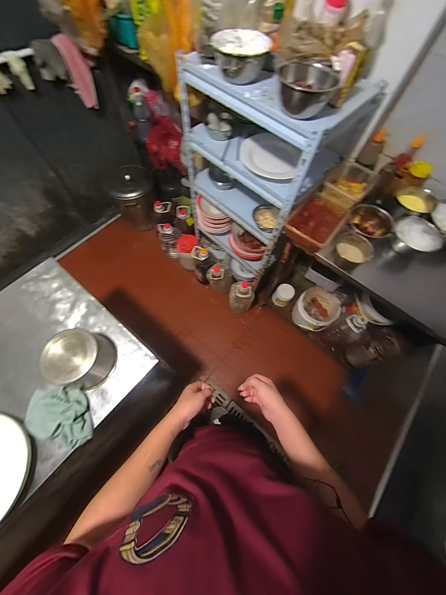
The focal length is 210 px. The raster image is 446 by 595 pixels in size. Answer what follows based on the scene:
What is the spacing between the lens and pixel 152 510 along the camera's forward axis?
242 millimetres

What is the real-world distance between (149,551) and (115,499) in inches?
8.90

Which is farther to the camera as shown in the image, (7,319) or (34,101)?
(34,101)

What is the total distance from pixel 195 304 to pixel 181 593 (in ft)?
4.861

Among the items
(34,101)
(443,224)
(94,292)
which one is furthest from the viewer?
(94,292)

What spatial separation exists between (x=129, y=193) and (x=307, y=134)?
4.932 feet

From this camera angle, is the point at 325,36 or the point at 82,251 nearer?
the point at 325,36

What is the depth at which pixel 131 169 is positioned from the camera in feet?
5.777

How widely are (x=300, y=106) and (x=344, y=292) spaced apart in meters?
0.961

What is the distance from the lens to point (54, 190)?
1521 millimetres

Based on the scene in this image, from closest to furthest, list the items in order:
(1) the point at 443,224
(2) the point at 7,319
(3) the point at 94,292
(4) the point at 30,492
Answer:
(4) the point at 30,492 → (2) the point at 7,319 → (1) the point at 443,224 → (3) the point at 94,292

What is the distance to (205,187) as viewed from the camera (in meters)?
1.152

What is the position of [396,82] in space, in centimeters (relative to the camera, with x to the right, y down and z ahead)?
(60.2, -74.5, 74.0)

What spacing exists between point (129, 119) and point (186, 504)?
7.091 feet

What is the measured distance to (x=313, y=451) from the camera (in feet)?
1.466

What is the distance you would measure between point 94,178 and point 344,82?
1.757 m

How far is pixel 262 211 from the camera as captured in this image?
1.082 metres

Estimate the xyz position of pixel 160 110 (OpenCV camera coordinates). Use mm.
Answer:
(-438, -1300, 1488)

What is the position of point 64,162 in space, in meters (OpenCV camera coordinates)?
(-1.087, -0.931, 1.471)

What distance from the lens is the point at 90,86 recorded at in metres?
1.259

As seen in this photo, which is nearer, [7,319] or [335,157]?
[7,319]

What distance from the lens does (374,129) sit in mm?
860

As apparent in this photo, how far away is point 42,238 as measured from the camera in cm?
169.2
